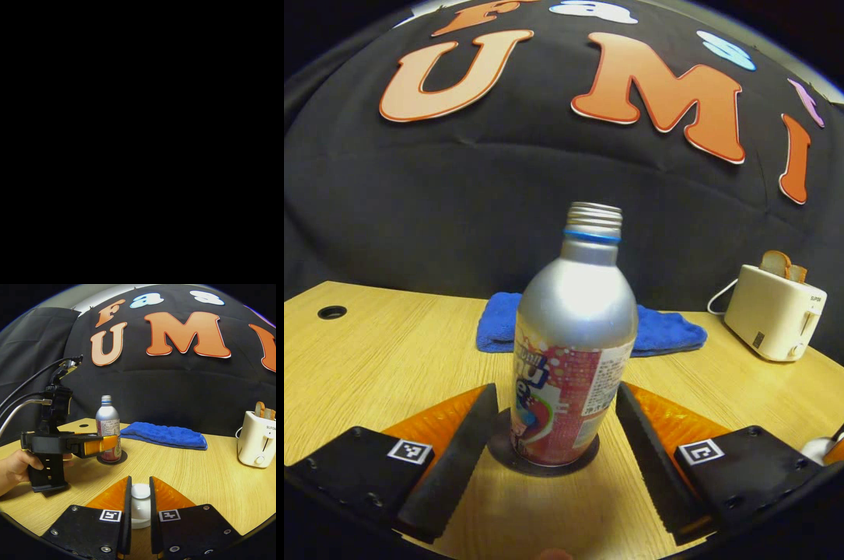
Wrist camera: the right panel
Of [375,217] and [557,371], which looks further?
[375,217]

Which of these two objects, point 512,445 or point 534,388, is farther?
point 512,445

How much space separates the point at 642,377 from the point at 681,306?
1.002ft

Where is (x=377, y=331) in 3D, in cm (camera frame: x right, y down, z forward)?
(-23.2, 7.2, 24.1)

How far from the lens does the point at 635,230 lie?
40.6 cm

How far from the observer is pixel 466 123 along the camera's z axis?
0.295 meters

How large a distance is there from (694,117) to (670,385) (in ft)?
1.651

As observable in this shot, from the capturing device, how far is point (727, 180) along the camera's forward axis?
15.26 inches

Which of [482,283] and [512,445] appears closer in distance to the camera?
[512,445]

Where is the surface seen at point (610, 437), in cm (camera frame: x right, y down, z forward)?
(4.1, 14.6, 16.5)

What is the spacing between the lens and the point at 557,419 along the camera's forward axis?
105mm

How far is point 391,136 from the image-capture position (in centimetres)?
27.6

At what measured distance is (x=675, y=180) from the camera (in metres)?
0.375

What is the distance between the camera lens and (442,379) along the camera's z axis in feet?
0.646

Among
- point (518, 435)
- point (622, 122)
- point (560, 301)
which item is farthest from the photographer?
point (622, 122)

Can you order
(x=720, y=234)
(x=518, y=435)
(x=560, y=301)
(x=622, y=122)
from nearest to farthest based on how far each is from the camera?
(x=560, y=301) < (x=518, y=435) < (x=622, y=122) < (x=720, y=234)

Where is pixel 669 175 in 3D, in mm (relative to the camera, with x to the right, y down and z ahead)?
(183, -204, 371)

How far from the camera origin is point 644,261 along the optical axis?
17.13 inches

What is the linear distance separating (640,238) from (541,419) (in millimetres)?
376

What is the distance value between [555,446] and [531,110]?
1.483 ft

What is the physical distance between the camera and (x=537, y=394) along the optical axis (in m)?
0.104

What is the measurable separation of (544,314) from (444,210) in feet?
1.116

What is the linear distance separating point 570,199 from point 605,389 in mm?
336
